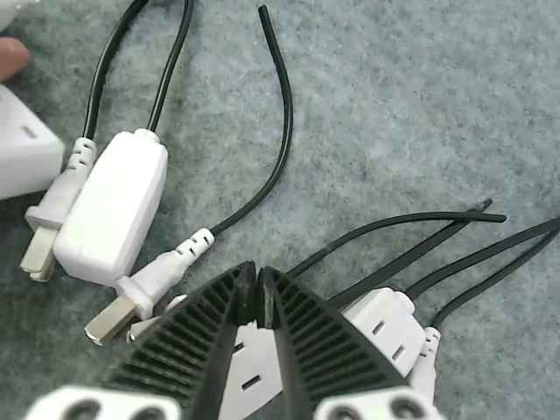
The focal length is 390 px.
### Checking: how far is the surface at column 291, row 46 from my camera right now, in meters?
about 0.202 meters

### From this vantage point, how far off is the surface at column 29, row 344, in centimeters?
about 13.3 centimeters

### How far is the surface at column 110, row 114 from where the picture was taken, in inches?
about 6.5 inches

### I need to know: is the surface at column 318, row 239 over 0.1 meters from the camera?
yes

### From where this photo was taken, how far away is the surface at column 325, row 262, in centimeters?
about 17.3 centimeters

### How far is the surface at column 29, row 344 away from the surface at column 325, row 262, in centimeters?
about 11.3 centimeters

